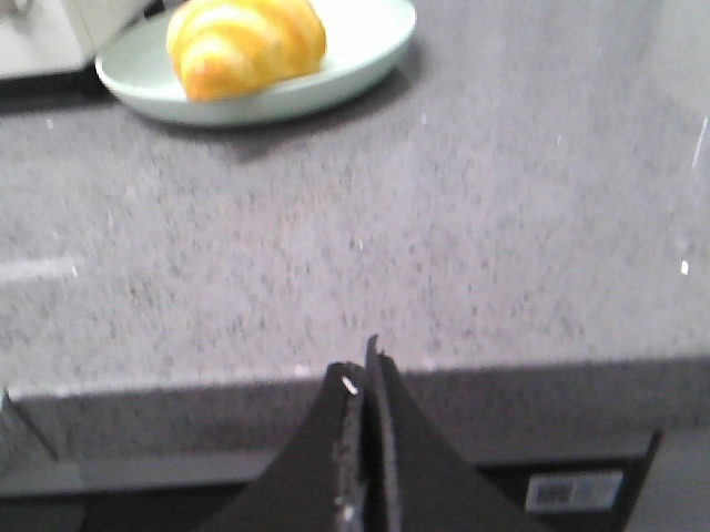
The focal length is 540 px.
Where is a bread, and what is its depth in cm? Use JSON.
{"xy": [230, 47], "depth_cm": 24.6}
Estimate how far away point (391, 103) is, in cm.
31.0
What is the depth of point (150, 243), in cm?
22.9
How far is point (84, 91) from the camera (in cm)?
35.8
